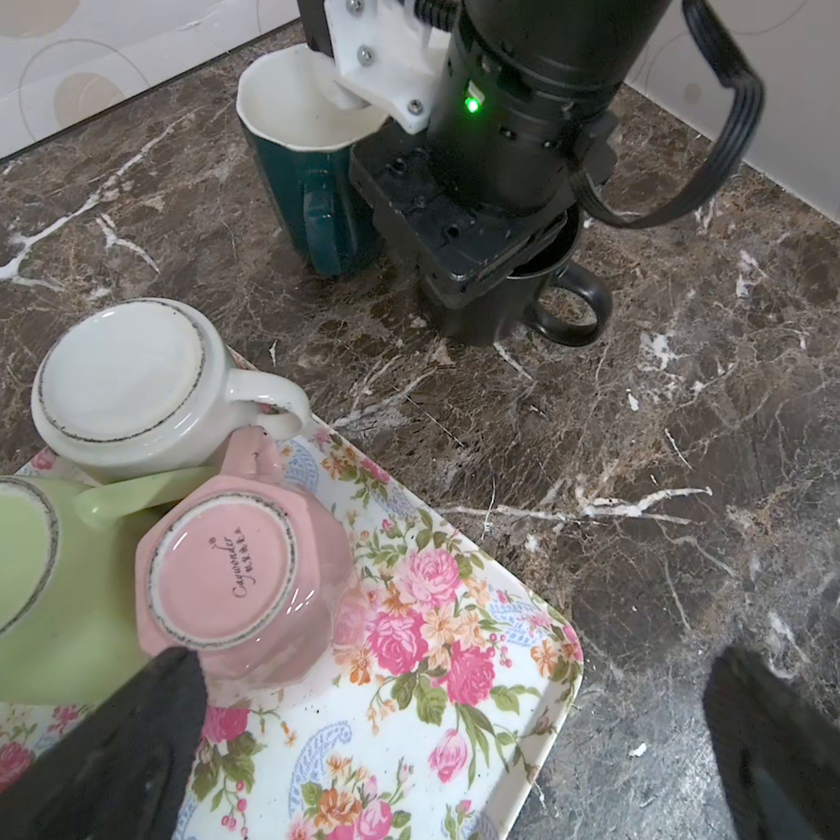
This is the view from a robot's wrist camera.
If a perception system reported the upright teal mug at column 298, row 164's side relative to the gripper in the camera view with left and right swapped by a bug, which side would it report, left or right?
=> right
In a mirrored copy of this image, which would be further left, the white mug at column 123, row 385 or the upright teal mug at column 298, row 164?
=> the upright teal mug
